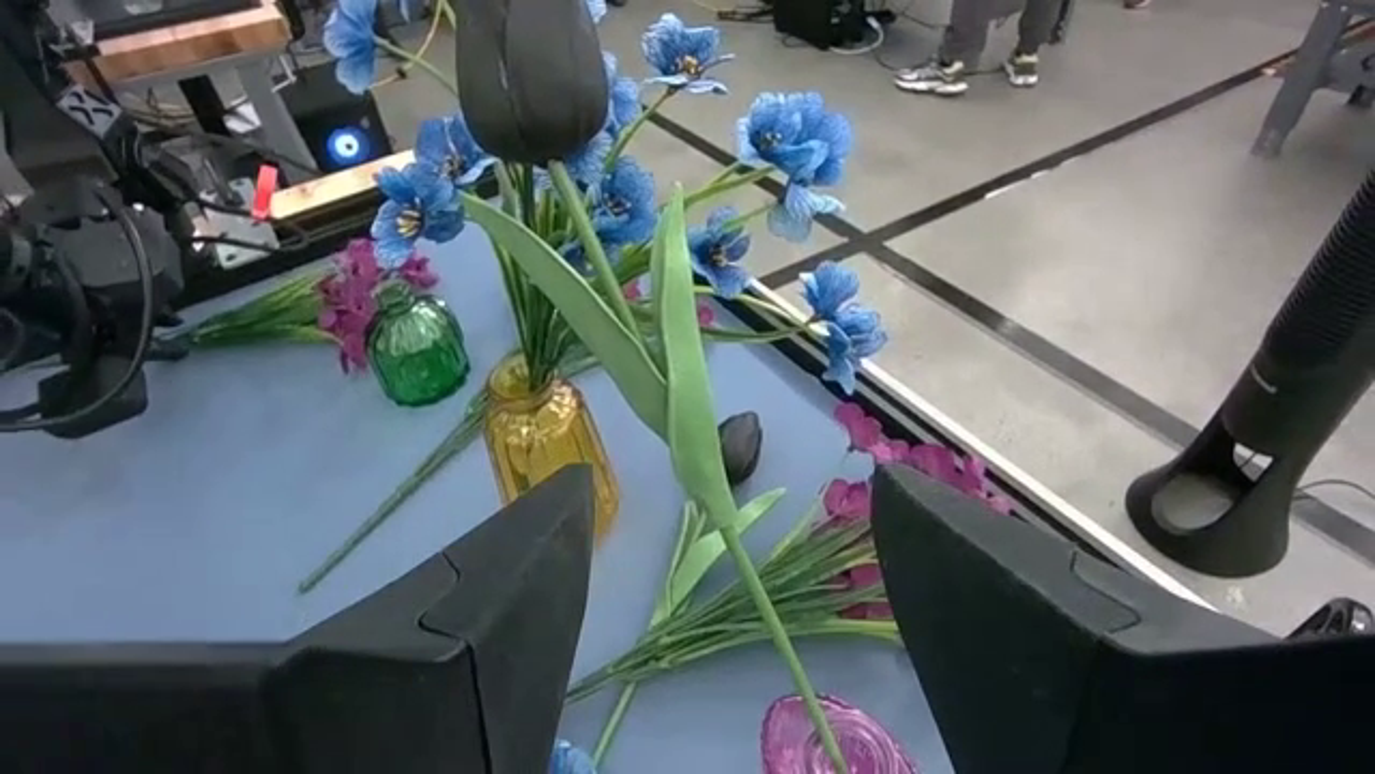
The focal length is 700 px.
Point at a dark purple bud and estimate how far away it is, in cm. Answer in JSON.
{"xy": [527, 78], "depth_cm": 16.8}
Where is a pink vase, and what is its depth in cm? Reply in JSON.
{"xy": [828, 740], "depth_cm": 23.4}
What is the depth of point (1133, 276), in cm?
187.6
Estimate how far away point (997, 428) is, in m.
1.529
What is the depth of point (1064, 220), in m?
2.103
